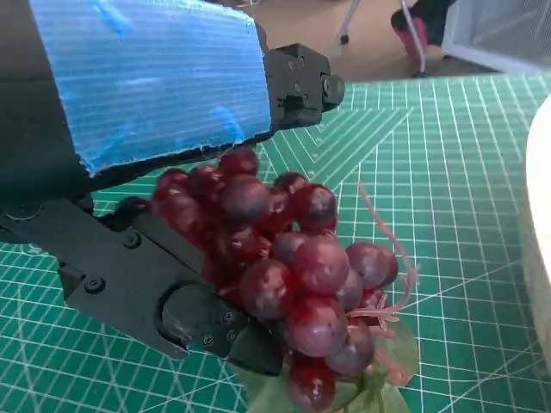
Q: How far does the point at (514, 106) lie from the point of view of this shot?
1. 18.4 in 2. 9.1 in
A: 2
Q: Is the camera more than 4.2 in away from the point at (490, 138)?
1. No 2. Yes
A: 2
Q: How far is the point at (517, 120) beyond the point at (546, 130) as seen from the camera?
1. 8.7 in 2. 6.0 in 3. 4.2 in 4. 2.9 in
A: 3
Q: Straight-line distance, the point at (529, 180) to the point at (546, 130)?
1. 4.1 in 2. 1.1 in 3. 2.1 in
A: 2
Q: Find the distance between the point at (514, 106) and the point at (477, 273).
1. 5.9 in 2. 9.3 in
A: 1
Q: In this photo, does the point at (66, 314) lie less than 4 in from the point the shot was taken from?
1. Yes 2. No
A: 2
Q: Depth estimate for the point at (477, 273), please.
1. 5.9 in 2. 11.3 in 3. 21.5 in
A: 1
